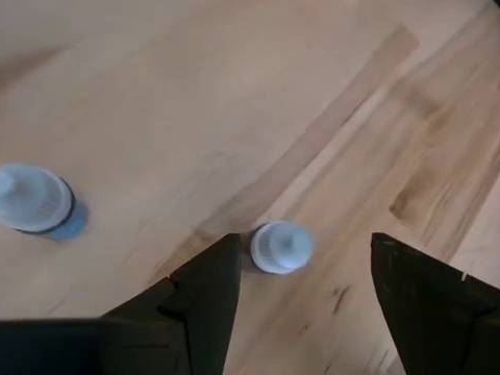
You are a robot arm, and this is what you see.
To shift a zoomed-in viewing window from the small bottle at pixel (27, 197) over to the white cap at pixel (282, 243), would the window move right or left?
Right.

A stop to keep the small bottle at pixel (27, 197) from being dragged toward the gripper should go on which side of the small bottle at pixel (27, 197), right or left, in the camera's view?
Right.

